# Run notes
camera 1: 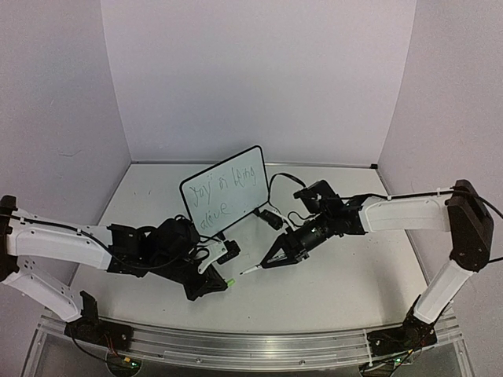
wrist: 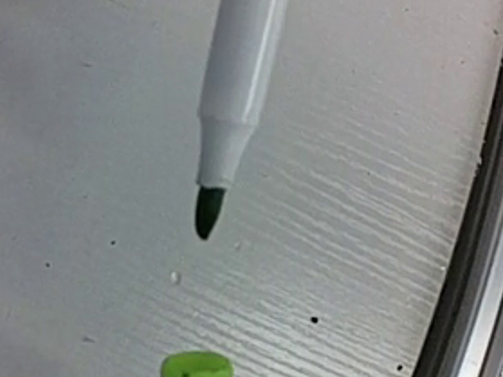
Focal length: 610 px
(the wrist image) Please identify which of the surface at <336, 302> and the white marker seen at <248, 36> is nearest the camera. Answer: white marker seen at <248, 36>
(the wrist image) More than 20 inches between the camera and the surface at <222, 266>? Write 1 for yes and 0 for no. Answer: 0
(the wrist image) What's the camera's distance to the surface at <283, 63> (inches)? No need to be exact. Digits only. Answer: 9
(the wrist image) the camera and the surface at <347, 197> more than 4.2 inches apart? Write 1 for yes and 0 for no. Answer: 1
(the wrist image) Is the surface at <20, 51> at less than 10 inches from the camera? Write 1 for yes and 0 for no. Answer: 1
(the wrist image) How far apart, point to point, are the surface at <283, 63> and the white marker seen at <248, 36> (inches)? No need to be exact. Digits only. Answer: 6
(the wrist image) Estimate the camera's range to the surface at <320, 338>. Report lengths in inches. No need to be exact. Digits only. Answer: 8
